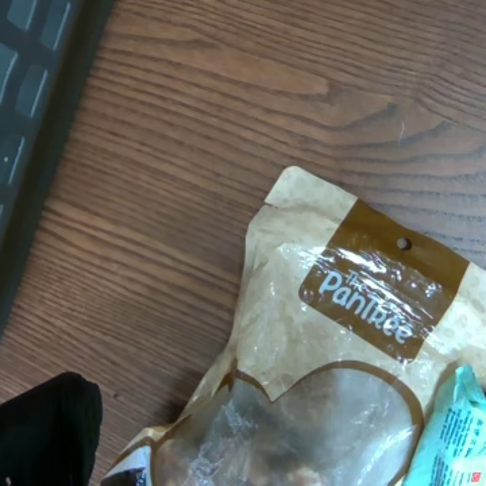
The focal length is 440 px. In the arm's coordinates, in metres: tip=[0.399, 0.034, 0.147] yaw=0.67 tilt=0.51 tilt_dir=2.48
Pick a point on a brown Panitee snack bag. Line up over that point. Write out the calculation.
Brown Panitee snack bag: pixel (369, 311)
Going straight down, the gripper lands at: (333, 321)
Offset right in the picture ≈ 0.019 m
Offset up in the picture ≈ 0.006 m
Picture right, in the arm's axes = (cos(yaw), sin(yaw)) = (cos(0.67), sin(0.67)) = (0.784, 0.621)
Picture up, in the arm's axes = (-sin(yaw), cos(yaw)) = (-0.621, 0.784)
Move = offset right * picture right + offset up * picture up = 0.019 * (0.784, 0.621) + 0.006 * (-0.621, 0.784) = (0.011, 0.017) m
Goal = tip + move = (0.399, 0.034) + (0.011, 0.017) = (0.410, 0.051) m
Distance to move = sqrt(0.011^2 + 0.017^2) = 0.02025 m
Lined up already (within 0.02 m)? 0.02025 >= 0.02, so no
